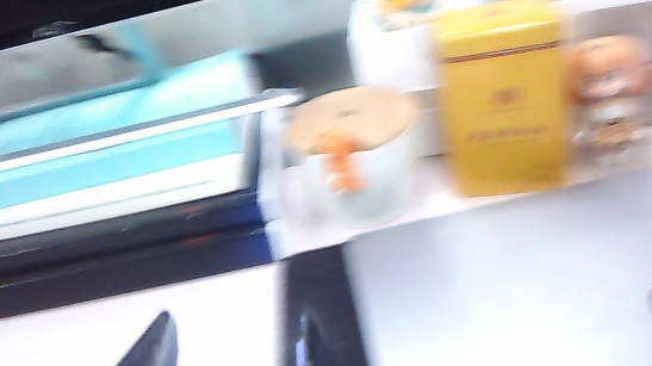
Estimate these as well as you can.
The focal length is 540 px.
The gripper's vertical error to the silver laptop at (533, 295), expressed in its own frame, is 16 cm down.
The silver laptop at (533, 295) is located 25 cm from the end effector's fingertips.
